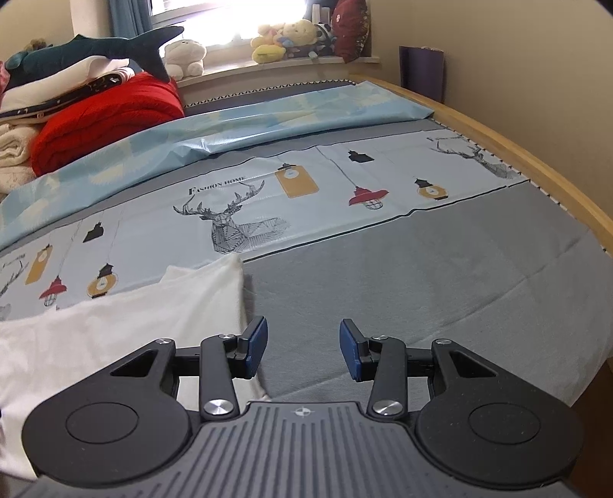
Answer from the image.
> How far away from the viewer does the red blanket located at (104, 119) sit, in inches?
25.2 inches
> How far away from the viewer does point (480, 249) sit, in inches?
14.8 inches
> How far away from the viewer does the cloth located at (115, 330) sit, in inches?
12.6 inches
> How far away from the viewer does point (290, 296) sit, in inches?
13.8 inches
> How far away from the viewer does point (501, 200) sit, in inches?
18.0 inches
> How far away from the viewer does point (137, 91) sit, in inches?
26.9 inches
